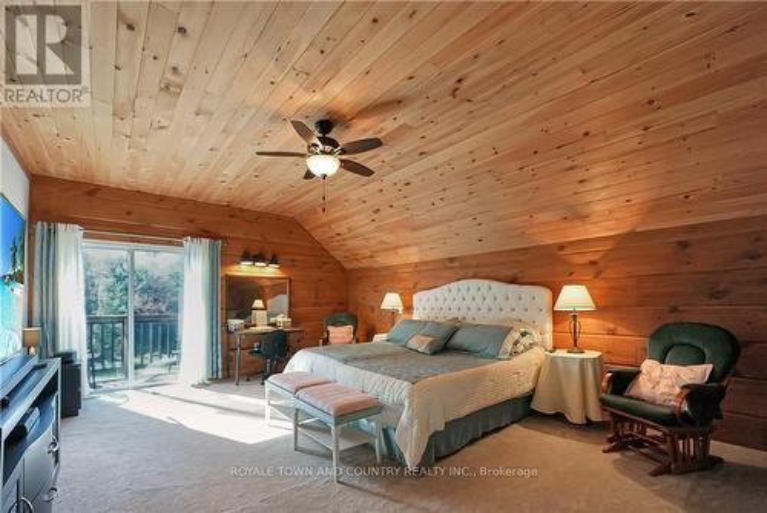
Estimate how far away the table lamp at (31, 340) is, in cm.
376.0
